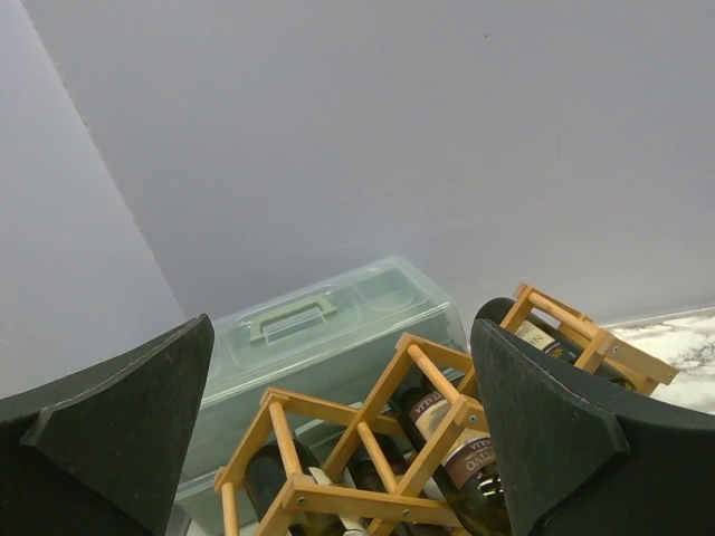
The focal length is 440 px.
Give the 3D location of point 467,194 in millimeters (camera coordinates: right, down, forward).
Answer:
(164, -121, 674)

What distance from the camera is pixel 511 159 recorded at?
648 millimetres

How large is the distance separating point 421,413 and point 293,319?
24.4cm

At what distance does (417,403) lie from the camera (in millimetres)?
438

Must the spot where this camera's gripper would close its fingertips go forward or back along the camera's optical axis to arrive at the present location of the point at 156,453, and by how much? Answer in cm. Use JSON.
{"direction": "back", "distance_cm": 4.0}

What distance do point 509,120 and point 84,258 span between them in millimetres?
607

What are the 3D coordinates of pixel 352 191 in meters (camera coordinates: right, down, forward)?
(-0.014, -0.126, 0.675)

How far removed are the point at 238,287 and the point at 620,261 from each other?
645mm

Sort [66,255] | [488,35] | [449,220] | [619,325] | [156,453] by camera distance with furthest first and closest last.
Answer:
[619,325]
[449,220]
[488,35]
[66,255]
[156,453]

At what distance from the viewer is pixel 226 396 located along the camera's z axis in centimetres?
49.9

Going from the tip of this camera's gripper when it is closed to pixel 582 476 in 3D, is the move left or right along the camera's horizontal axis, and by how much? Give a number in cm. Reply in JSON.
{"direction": "right", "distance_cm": 4.5}

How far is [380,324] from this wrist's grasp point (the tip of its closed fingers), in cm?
40.9

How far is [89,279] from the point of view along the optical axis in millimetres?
564

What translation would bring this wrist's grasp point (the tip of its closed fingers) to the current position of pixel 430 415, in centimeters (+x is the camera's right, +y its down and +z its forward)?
(7.3, 11.7, 26.6)

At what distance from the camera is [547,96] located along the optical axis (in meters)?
0.607

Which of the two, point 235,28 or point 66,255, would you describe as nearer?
point 66,255

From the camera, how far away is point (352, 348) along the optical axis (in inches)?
20.98

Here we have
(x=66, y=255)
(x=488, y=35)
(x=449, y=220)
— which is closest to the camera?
(x=66, y=255)

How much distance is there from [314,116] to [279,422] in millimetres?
432

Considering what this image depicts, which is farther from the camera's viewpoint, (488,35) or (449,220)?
(449,220)

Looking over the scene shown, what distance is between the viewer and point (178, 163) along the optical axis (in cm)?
65.8

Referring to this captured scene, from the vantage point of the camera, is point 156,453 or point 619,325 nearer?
point 156,453

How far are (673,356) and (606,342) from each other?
0.373 meters

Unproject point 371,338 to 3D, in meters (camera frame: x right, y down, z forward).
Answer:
(0.012, 0.080, 0.538)

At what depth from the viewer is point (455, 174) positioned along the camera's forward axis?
66.0 centimetres

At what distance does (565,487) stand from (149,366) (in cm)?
9.4

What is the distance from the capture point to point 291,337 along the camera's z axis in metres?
0.567
